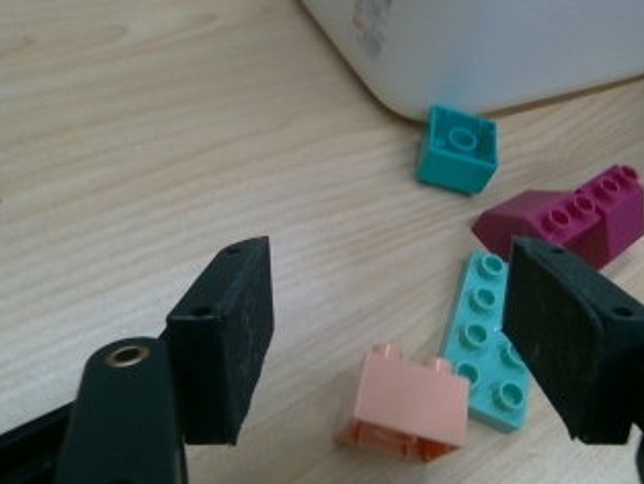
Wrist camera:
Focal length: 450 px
If someone viewed this photo upside down, would the pink brick seen at (405, 419) look higher than the small teal brick seen at (460, 138) to them?
=> Yes
To focus on the small teal brick seen at (460, 138) instead of the pink brick seen at (405, 419), should a photographer set the lens nearer or farther?
=> Farther
If the hand sits mid-frame, which side of it, left or right, has less room to spare because of the small teal brick seen at (460, 138)?
=> Right
